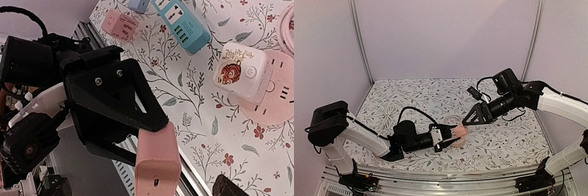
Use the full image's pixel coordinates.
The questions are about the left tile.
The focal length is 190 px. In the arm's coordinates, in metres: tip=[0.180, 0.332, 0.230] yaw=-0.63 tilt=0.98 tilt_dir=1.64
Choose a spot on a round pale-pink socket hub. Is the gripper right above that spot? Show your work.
Round pale-pink socket hub: pixel (280, 97)
Going straight down, the gripper lands at: (163, 182)
Gap right in the picture ~ 0.062 m
Gap up in the picture ~ 0.064 m
Picture right, in the arm's axes = (cos(yaw), sin(yaw)) = (cos(-0.63), sin(-0.63)) = (0.808, -0.589)
Picture up, in the arm's axes = (-sin(yaw), cos(yaw)) = (0.589, 0.808)
Move = gap right * picture right + gap up * picture up = 0.062 * (0.808, -0.589) + 0.064 * (0.589, 0.808) = (0.088, 0.015) m
Goal = tip + move = (0.180, 0.332) + (0.088, 0.015) = (0.268, 0.347) m
Length of the move = sqrt(0.088**2 + 0.015**2) = 0.089 m
Lined up (within 0.02 m)? 0.089 >= 0.02, so no
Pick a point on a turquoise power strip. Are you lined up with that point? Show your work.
Turquoise power strip: pixel (181, 20)
Going straight down, the gripper lands at: (163, 182)
Gap right in the picture ~ -0.070 m (measured in the arm's xy plane; from this camera angle, the point appears right of the landing spot)
Gap up in the picture ~ 0.229 m
Picture right, in the arm's axes = (cos(yaw), sin(yaw)) = (cos(-0.63), sin(-0.63)) = (0.808, -0.589)
Picture up, in the arm's axes = (-sin(yaw), cos(yaw)) = (0.589, 0.808)
Move = gap right * picture right + gap up * picture up = -0.070 * (0.808, -0.589) + 0.229 * (0.589, 0.808) = (0.078, 0.226) m
Goal = tip + move = (0.180, 0.332) + (0.078, 0.226) = (0.258, 0.558) m
Length of the move = sqrt(0.078**2 + 0.226**2) = 0.239 m
Lined up (within 0.02 m)? 0.239 >= 0.02, so no
